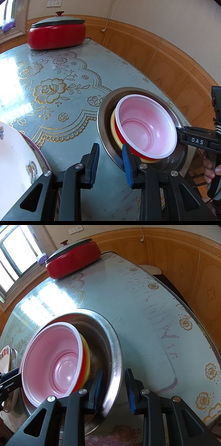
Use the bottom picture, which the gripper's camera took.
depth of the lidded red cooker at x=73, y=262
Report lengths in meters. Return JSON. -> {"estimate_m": 0.416}
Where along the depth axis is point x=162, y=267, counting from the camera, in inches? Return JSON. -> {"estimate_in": 42.2}
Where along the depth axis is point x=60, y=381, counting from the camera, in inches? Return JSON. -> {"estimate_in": 5.8}
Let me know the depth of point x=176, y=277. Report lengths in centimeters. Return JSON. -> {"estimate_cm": 91.4}
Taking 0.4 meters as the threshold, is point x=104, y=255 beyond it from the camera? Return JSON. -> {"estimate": true}
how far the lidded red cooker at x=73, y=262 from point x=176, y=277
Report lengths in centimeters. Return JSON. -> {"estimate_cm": 111.9}
